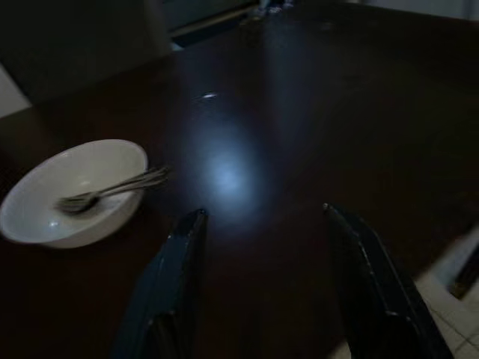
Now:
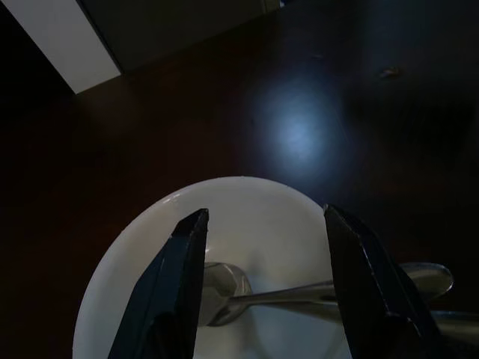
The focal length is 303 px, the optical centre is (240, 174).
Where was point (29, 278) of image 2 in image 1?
out of view
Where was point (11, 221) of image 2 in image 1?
out of view
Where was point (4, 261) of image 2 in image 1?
out of view
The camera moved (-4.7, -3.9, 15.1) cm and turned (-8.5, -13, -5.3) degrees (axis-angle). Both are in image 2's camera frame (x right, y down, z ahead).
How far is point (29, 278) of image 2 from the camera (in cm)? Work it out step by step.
In image 1: out of view, so can't triangulate
Depth ≈ 25.2 cm
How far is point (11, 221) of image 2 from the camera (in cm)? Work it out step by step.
In image 1: out of view, so can't triangulate
Depth ≈ 31.3 cm
